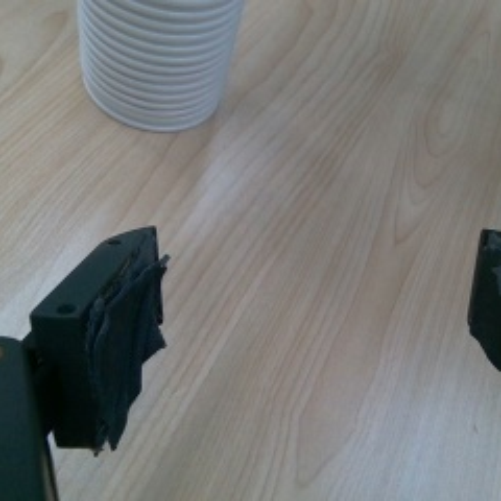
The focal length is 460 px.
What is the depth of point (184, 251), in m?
0.20
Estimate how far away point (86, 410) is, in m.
0.07
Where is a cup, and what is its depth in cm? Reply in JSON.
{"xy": [155, 42], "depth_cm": 18.5}
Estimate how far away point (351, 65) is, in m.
0.30
